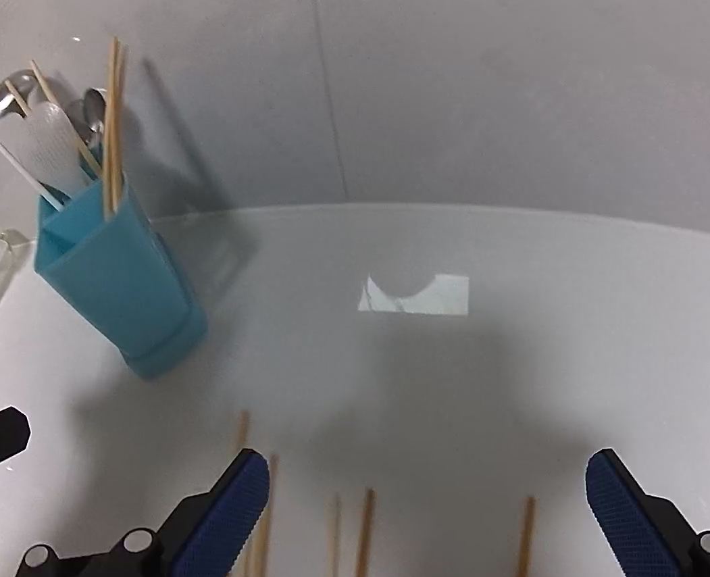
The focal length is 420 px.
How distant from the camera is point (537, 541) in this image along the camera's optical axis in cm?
18.6

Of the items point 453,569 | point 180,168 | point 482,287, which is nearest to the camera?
point 453,569

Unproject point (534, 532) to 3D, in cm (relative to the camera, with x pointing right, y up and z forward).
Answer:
(9.8, -13.8, 19.0)

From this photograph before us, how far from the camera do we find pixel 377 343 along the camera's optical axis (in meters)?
0.289

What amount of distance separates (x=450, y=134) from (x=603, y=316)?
0.606 feet

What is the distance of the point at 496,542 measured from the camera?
0.192m

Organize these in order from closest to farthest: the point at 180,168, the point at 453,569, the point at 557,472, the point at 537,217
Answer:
the point at 453,569, the point at 557,472, the point at 537,217, the point at 180,168

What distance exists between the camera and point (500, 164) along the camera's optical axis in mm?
319

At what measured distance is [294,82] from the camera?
295mm

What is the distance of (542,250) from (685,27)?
22.2 centimetres

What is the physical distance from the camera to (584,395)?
23.7cm

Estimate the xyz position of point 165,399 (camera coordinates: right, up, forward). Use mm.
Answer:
(-150, -79, 290)

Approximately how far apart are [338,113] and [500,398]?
0.802 feet

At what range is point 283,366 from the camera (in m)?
0.290

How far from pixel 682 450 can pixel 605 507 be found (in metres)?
0.193

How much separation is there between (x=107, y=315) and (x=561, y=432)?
0.310 m

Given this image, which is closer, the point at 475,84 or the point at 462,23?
the point at 462,23

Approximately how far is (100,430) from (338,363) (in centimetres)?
21.1

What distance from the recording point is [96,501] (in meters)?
0.245

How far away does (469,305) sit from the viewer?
0.972ft

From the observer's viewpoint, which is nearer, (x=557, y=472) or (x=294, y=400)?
(x=557, y=472)

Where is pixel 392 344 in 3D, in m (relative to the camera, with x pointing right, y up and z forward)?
(0.026, -0.039, 0.286)

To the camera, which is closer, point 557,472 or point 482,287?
point 557,472
